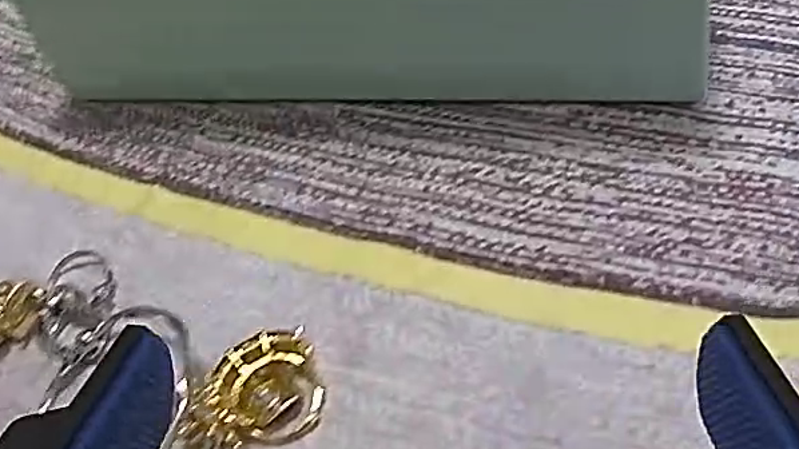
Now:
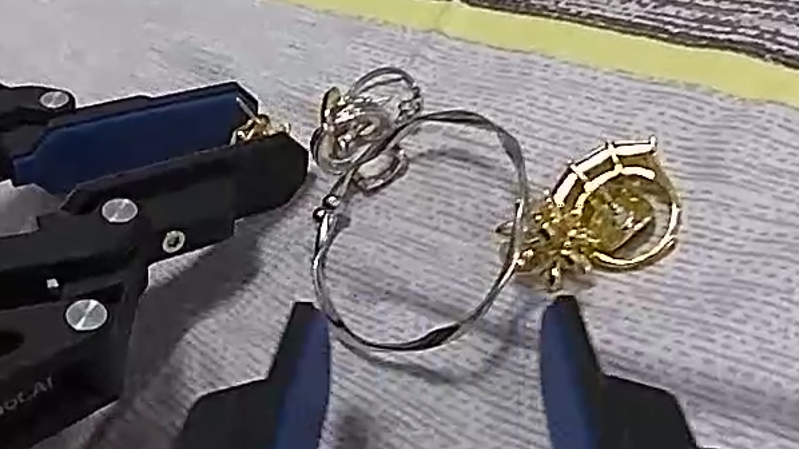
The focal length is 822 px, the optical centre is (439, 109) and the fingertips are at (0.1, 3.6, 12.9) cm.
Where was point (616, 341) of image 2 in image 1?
out of view
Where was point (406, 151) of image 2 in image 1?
[98, 328]
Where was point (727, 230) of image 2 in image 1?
[364, 411]
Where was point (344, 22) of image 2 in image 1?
[63, 200]
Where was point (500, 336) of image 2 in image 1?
out of view
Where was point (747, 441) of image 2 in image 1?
out of view
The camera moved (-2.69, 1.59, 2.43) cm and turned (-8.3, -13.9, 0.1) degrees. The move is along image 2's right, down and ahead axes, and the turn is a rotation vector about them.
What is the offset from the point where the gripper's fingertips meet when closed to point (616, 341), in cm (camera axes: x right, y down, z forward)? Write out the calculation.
Same point in image 1: out of view, so can't triangulate
Depth by eye ≈ 13.0 cm
Right of the camera ≈ 2.9 cm
Down from the camera ≈ 3.8 cm
Offset = (right, down, depth) - fingertips = (2.9, 3.8, 13.0) - (0.1, 3.6, 12.9) = (2.8, 0.2, 0.1) cm
If I closed now, would that point be between the fingertips? maybe
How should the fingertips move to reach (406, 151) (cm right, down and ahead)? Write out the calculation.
Same point in image 1: (98, 328)
Lens distortion: too large to triangulate
Depth by eye ≈ 17.6 cm
Right of the camera = (x - centre x) * depth / focal length = (406 - 439) * 17.6 / 822 = -0.7 cm
Down from the camera = (y - centre y) * depth / focal length = (151 - 109) * 17.6 / 822 = 0.9 cm
Offset = (right, down, depth) - fingertips = (-0.7, 0.9, 17.6) - (0.1, 3.6, 12.9) = (-0.8, -2.7, 4.7) cm
If I closed now, would that point be between the fingertips? no
